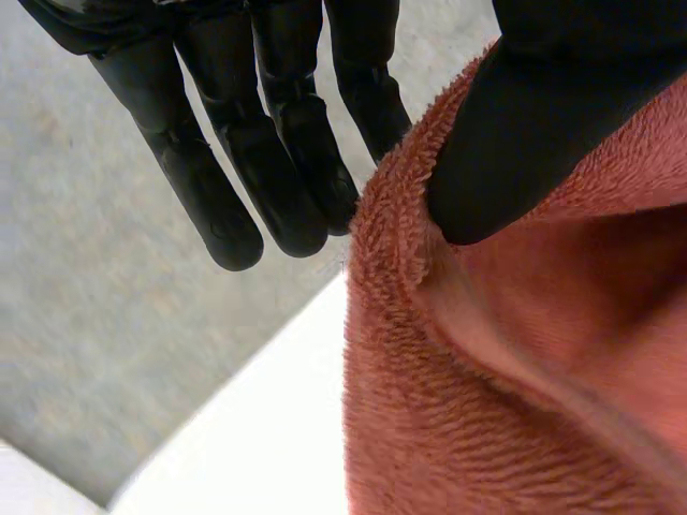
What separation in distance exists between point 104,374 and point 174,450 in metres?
0.141

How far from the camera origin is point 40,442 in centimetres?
56.0

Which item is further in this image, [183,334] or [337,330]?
[183,334]

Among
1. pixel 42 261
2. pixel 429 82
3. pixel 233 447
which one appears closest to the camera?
pixel 233 447

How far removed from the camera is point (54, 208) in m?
0.537

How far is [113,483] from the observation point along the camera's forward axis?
592mm

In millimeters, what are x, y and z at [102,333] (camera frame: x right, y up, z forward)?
(-330, -98, 570)

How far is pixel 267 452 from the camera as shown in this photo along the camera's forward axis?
0.401m

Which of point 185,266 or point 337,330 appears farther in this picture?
point 185,266

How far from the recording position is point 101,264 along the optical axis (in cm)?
56.1

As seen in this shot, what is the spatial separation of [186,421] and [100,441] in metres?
0.114

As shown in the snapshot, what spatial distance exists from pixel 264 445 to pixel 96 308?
1.049 feet

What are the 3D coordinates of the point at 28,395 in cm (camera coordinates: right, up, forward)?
(-41.6, -17.7, 54.9)

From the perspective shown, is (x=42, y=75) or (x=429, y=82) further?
(x=429, y=82)

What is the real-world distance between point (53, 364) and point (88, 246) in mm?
164

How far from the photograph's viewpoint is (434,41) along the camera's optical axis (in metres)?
0.680

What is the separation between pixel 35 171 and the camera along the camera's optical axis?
52.6cm

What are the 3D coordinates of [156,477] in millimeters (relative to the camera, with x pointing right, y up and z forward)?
(-241, -278, 535)

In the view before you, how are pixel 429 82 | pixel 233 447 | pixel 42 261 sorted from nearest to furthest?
pixel 233 447 → pixel 42 261 → pixel 429 82

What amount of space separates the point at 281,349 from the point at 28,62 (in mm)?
479

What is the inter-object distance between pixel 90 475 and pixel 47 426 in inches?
3.62

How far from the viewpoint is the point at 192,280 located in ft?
1.969

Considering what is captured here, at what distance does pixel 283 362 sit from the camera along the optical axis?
542 millimetres
